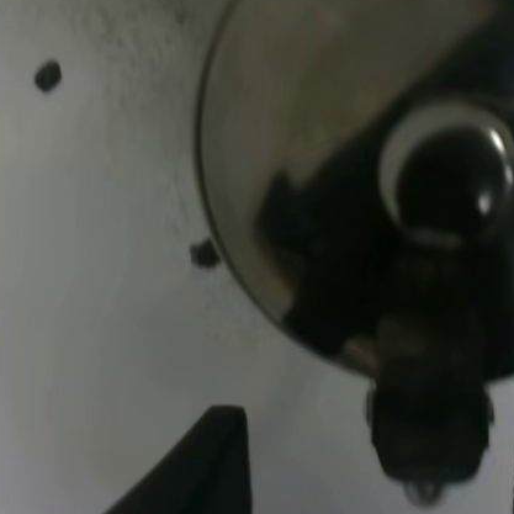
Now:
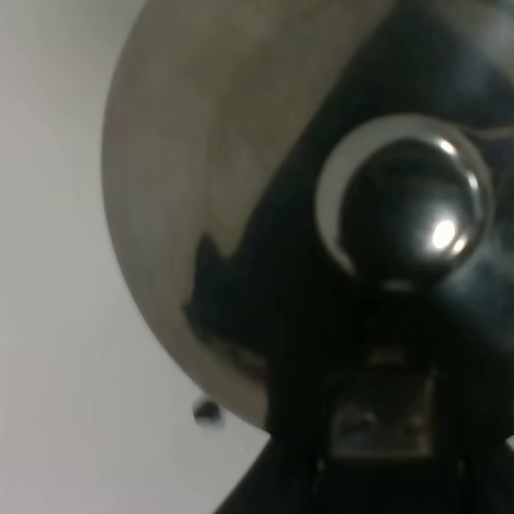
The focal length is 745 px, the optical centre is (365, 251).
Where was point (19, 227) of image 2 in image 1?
out of view
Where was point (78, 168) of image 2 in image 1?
out of view
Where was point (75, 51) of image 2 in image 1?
out of view
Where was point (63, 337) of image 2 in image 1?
out of view
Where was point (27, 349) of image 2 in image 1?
out of view
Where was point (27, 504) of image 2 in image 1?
out of view
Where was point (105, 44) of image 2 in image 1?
out of view
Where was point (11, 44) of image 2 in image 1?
out of view
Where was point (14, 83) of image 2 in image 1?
out of view
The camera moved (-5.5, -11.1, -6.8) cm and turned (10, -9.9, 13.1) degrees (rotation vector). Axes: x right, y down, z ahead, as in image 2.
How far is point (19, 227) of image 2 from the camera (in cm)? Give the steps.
In image 1: out of view, so can't triangulate
Estimated depth ~ 33.5 cm
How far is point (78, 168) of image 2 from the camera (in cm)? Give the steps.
In image 1: out of view, so can't triangulate
Estimated depth ~ 32.5 cm
